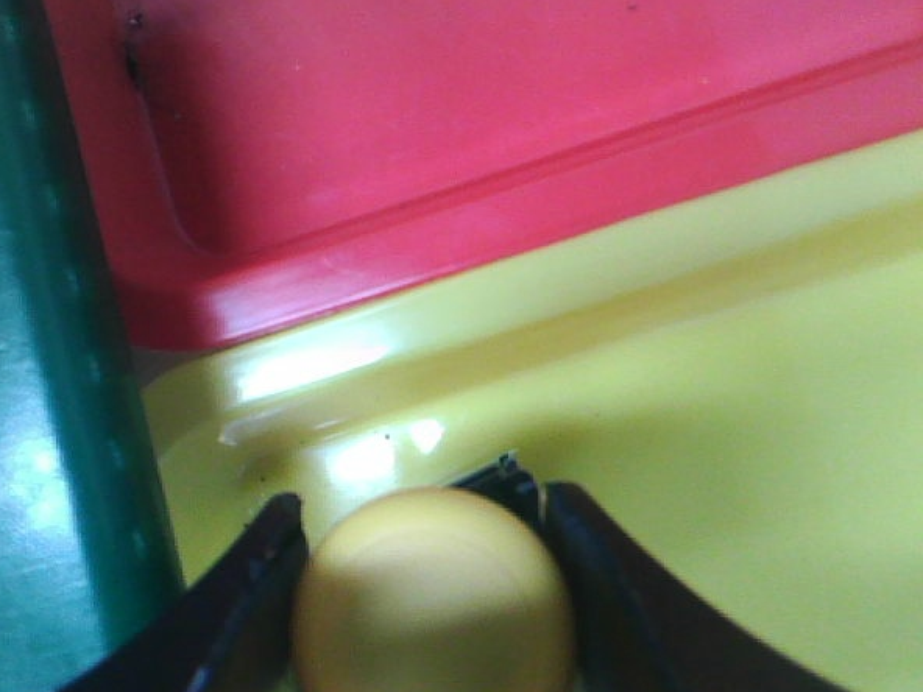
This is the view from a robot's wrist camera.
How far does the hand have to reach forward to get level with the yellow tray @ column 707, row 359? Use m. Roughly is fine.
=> Along the tool axis, the yellow tray @ column 707, row 359 sits beyond the tool tip by 0.07 m.
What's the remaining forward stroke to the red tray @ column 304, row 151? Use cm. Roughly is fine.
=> Only counting the approach direction, the red tray @ column 304, row 151 is forward of the fingertip plane by 10 cm.
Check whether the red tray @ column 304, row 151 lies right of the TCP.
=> no
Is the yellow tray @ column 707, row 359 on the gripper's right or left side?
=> In the photo, the yellow tray @ column 707, row 359 is found to the right of the gripper.
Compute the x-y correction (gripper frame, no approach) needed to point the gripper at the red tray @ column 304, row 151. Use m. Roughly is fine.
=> The alignment correction needed for the red tray @ column 304, row 151 in the gripper frame is 0.03 m to the left and 0.05 m up.
